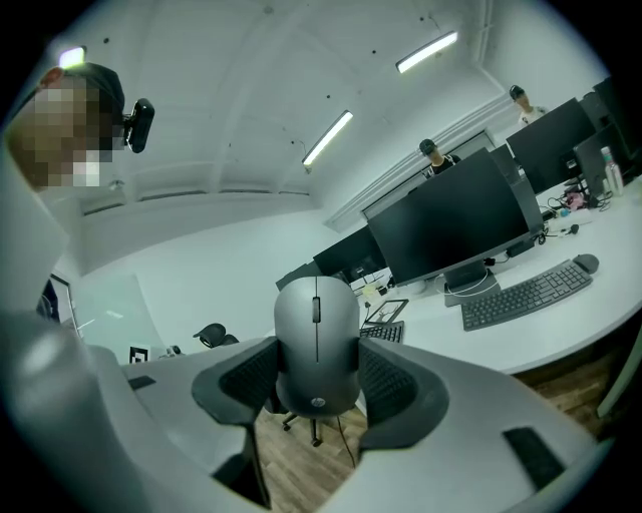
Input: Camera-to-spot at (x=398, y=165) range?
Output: That's 263.2 centimeters.
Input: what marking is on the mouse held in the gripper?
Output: a round HP logo
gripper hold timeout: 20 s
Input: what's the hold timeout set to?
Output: The gripper hold timeout is 20 s.
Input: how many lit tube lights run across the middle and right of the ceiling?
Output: two
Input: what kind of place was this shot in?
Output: It's an office with white walls and computer workstations.
